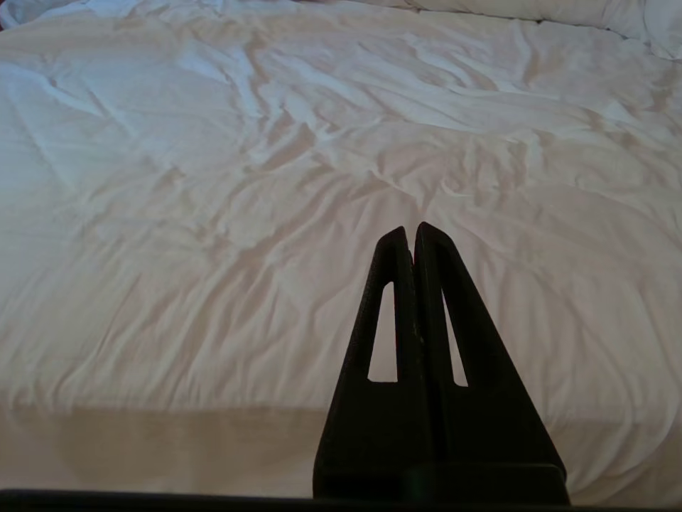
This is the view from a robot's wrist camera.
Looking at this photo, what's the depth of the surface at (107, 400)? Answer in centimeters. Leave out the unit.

40.3

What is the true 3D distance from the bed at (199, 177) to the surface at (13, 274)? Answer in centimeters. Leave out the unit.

21.7

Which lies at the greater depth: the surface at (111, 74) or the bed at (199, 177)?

surface at (111, 74)

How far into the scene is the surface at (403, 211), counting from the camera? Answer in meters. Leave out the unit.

0.538

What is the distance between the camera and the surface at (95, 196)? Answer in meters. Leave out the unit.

0.551

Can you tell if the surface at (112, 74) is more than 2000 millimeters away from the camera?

no

